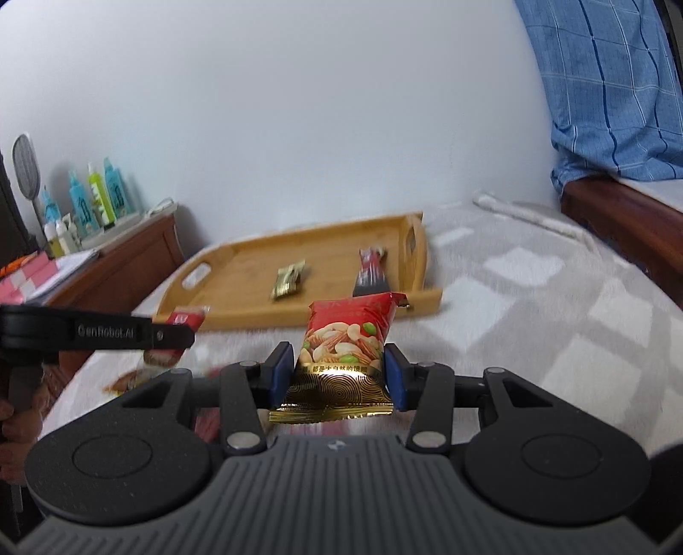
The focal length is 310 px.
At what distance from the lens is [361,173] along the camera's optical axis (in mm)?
695

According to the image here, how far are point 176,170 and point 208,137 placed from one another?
13.5 centimetres

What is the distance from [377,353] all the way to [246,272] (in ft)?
1.274

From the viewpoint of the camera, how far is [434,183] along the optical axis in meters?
0.679

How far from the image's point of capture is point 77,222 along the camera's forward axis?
1.997ft

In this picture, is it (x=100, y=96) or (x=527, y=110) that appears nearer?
(x=527, y=110)

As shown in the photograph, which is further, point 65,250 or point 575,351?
point 65,250

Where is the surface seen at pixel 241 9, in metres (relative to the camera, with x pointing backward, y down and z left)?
(-0.528, -0.611, 0.225)

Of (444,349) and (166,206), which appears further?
(166,206)

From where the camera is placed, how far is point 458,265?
1.228ft

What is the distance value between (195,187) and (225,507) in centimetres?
85.0

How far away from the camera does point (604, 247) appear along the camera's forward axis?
1.146 ft

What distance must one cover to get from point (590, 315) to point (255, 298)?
387mm

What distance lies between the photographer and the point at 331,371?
123mm

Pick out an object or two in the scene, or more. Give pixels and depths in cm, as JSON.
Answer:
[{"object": "red-and-gold nut mix packet", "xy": [343, 346], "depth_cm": 13.3}]

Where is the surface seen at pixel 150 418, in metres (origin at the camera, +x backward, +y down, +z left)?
(-0.057, 0.033, 0.042)

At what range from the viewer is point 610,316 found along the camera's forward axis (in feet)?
0.746

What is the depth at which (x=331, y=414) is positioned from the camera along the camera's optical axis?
0.119 metres
